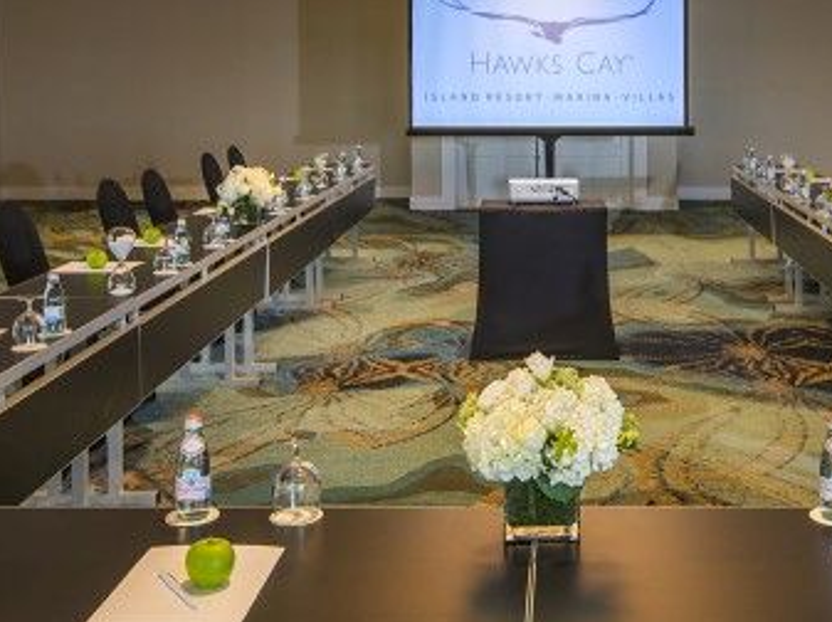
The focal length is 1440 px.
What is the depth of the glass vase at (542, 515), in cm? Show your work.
Edges: (503, 510), (581, 510)
Real span ≈ 13.3 cm
Span in the image = 581 - 503 = 78 px
Distance from the camera = focal length × real span / span in the image = 1440 × 13.3 / 78 = 245.5 cm
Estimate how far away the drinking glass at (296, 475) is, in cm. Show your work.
Edges: (295, 435), (285, 527)
Real span ≈ 17.2 cm
Span in the image = √((295 - 285)² + (527 - 435)²) = 93 px
Distance from the camera = focal length × real span / span in the image = 1440 × 17.2 / 93 = 266.3 cm
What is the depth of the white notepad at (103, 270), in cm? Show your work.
Edges: (54, 268), (139, 267)
Real span ≈ 34.3 cm
Span in the image = √((139 - 54)² + (268 - 267)²) = 85 px
Distance from the camera = focal length × real span / span in the image = 1440 × 34.3 / 85 = 581.1 cm
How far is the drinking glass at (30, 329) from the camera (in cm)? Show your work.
Edges: (28, 300), (34, 352)
Real span ≈ 15.9 cm
Span in the image = √((34 - 28)² + (352 - 300)²) = 52 px
Distance from the camera = focal length × real span / span in the image = 1440 × 15.9 / 52 = 440.3 cm
